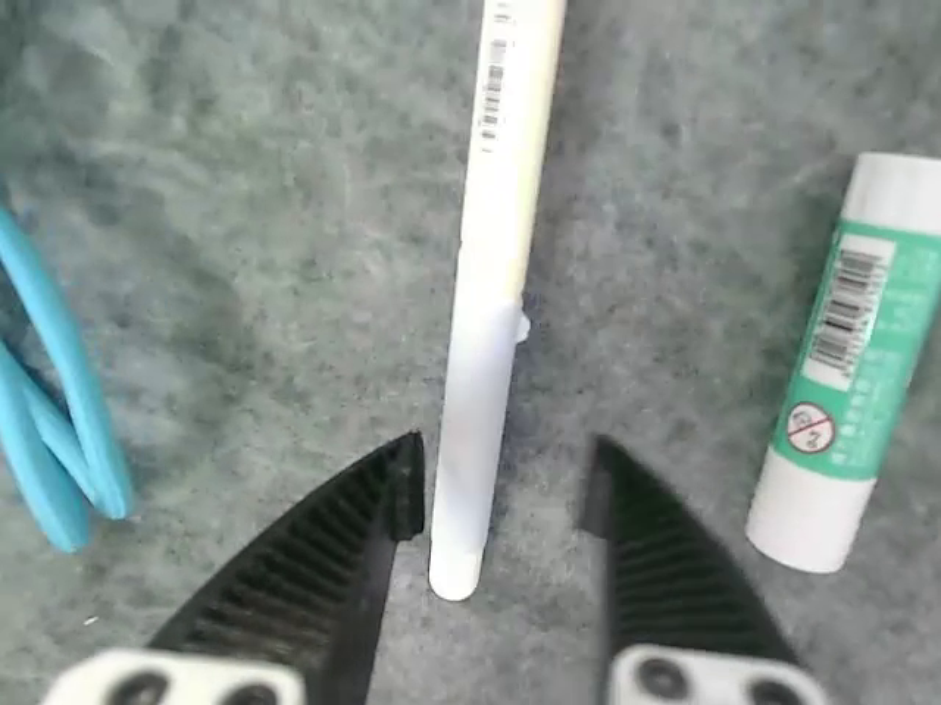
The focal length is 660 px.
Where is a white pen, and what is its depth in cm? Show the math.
Location: (477, 340)
Edge pixels: (454, 294), (523, 302)
Size in the image = √((523 - 454)² + (302 - 294)²) = 69 px
Physical size ≈ 1.3 cm
Distance from the camera = focal length · physical size / size in the image = 660 · 1.3 / 69 = 12.4 cm
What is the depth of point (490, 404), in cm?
13.0
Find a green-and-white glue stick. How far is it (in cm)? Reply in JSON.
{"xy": [847, 367], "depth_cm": 12.6}
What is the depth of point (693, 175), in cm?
13.2
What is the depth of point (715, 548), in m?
0.099
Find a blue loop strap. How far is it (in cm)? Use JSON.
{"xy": [61, 426], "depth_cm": 13.6}
